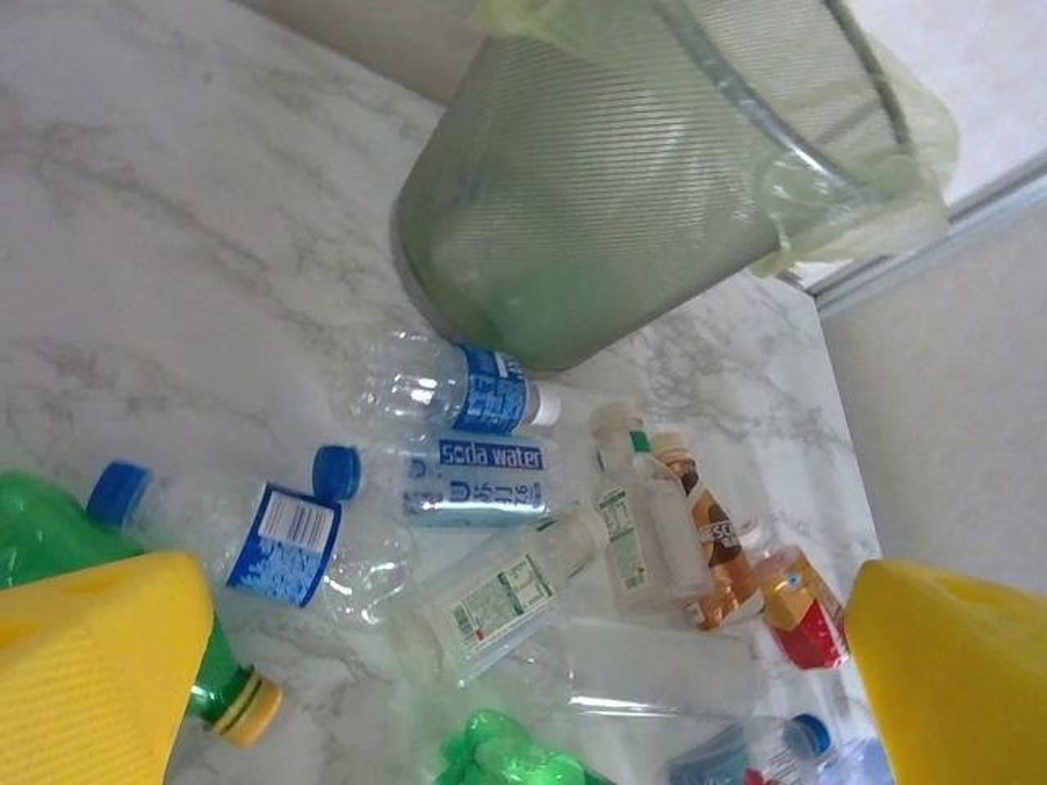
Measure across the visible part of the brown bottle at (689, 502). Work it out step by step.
Real size ≈ 16.0 cm
Edges: (666, 433), (729, 620)
Size in the image = √((729 − 666)² + (620 − 433)²) = 197 px
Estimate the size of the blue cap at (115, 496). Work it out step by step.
Real size ≈ 2.8 cm
Edges: (102, 522), (131, 465)
Size in the image = √((131 − 102)² + (522 − 465)²) = 64 px
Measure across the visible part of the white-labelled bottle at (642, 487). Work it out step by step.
Real size ≈ 16.0 cm
Edges: (626, 404), (667, 609)
Size in the image = √((667 − 626)² + (609 − 404)²) = 209 px
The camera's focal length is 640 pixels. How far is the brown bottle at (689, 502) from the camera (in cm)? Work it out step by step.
Depth = focal length × real size ÷ size in the image = 640 × 16.0 ÷ 197 = 52.0 cm
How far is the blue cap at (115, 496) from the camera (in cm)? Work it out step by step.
Depth = focal length × real size ÷ size in the image = 640 × 2.8 ÷ 64 = 28.0 cm
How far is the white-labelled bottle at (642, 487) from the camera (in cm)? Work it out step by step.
Depth = focal length × real size ÷ size in the image = 640 × 16.0 ÷ 209 = 49.0 cm
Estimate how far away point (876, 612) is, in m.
0.088
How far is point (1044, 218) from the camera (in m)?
0.734
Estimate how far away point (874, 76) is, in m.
0.423
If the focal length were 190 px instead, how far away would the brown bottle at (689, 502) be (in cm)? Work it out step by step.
Depth = focal length × real size ÷ size in the image = 190 × 16.0 ÷ 197 = 15.4 cm
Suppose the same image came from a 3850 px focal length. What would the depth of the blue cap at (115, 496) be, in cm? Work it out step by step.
Depth = focal length × real size ÷ size in the image = 3850 × 2.8 ÷ 64 = 168.4 cm
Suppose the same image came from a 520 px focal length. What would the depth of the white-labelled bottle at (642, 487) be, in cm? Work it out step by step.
Depth = focal length × real size ÷ size in the image = 520 × 16.0 ÷ 209 = 39.8 cm
